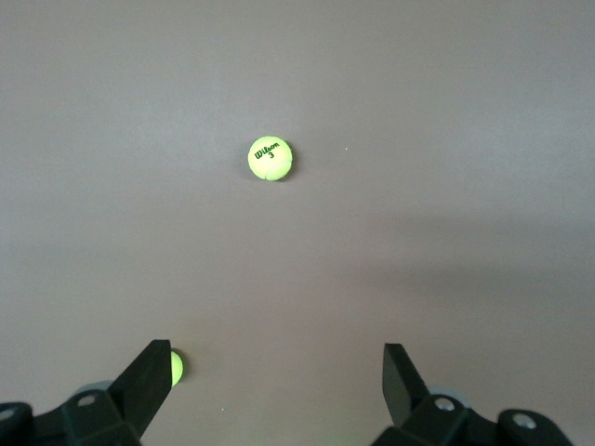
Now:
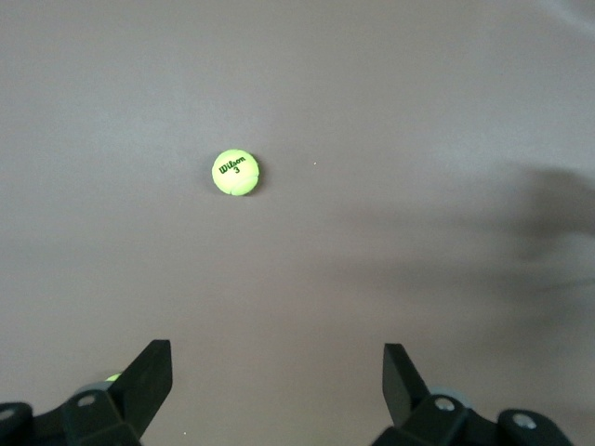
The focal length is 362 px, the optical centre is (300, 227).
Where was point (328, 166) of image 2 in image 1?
[359, 151]
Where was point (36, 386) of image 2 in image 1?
[89, 359]
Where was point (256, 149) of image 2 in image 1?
[289, 135]
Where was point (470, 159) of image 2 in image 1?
[505, 141]
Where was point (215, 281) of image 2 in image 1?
[250, 263]
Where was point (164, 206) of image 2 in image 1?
[202, 192]
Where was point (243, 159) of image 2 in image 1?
[277, 145]
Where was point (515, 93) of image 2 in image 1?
[553, 72]
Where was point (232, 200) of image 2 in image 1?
[267, 185]
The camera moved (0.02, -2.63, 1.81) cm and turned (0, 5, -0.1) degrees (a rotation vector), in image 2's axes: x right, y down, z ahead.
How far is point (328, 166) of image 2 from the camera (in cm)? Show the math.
Match in image 1: (359, 151)
Lens distortion: small
Without the rotation = (359, 151) rotated by (0, -5, 0.1) degrees = (327, 152)
Disparity in y = 152 - 166 = -14 px
Pixels from centre = 152 - 227 = -75 px
Depth = (focal length * move down - pixels from centre * move ahead) / disparity = (362 * (-2.63) - (-75) * 1.81) / (-14) = (-952.06 - (-135.75)) / (-14) = -816.31 / (-14) = 58.3 cm
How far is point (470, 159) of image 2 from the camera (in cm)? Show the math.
Match in image 1: (505, 141)
Lens distortion: small
Without the rotation = (505, 141) rotated by (0, -5, 0.1) degrees = (465, 145)
Disparity in y = 145 - 159 = -14 px
Pixels from centre = 145 - 227 = -82 px
Depth = (focal length * move down - pixels from centre * move ahead) / disparity = (362 * (-2.63) - (-82) * 1.81) / (-14) = (-952.06 - (-148.42)) / (-14) = -803.64 / (-14) = 57.4 cm
